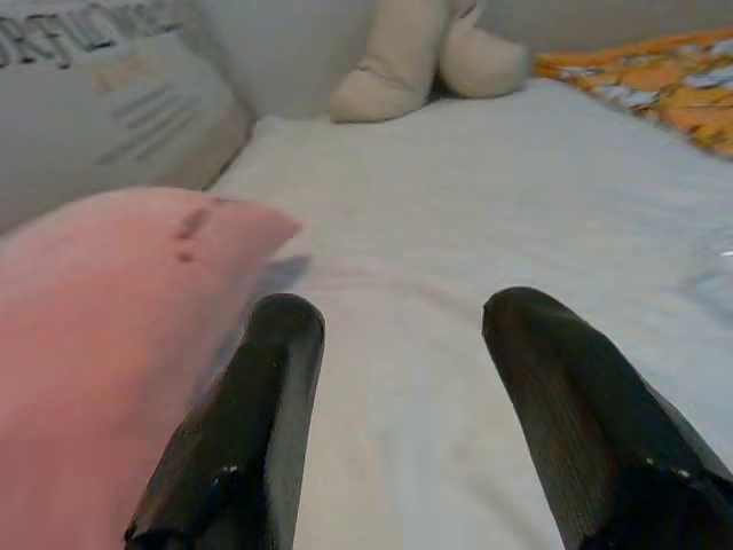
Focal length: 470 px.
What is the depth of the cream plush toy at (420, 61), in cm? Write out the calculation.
Actual size ~ 36.6 cm
Edges: (361, 61), (528, 61)
Size in pixels = 528 - 361 = 167 px
Distance from the camera = focal length * actual size / size in pixels = 470 * 36.6 / 167 = 103.0 cm
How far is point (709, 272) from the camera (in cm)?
39.6
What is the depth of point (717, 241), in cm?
43.5
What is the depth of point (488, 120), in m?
0.87
